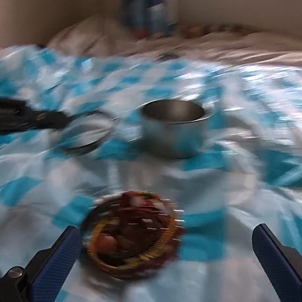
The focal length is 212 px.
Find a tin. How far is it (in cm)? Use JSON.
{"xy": [173, 132], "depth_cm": 24.6}
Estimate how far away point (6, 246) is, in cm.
14.5
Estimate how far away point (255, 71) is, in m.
0.512
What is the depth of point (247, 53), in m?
0.658
